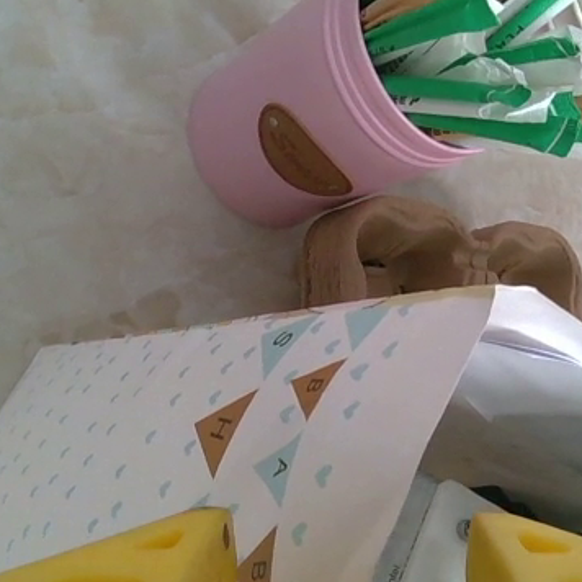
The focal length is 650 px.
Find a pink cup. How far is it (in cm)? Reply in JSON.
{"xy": [298, 133], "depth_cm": 30.2}
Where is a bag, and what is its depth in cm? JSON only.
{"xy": [298, 422], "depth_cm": 13.2}
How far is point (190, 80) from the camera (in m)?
0.378
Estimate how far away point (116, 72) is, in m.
0.350
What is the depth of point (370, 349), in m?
0.130
